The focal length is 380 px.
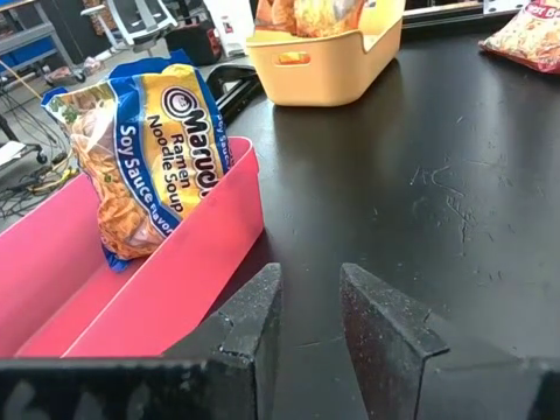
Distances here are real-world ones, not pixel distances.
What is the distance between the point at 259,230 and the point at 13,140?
332.9 cm

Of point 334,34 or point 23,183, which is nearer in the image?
point 334,34

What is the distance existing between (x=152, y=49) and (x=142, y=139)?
391.0 cm

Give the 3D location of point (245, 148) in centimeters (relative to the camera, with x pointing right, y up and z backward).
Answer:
(-2.3, 4.1, -25.6)

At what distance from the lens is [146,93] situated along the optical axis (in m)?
0.229

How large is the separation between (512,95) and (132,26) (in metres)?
3.404

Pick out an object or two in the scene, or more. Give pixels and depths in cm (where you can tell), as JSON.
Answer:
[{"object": "blue-and-yellow soy sauce packet", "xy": [153, 158], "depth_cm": 25.3}, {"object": "red bin", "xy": [111, 286]}]

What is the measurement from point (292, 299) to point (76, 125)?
0.572ft

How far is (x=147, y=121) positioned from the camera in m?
0.238

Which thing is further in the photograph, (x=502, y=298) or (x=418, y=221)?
(x=418, y=221)

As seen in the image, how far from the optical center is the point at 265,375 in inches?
2.85

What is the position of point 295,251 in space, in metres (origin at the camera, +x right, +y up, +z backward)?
(0.011, -0.028, -0.257)

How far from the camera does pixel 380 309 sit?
76 millimetres

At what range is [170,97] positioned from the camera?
232 millimetres

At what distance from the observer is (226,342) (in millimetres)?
62

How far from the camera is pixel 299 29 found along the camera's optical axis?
0.369 metres

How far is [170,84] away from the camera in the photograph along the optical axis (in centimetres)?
22.7
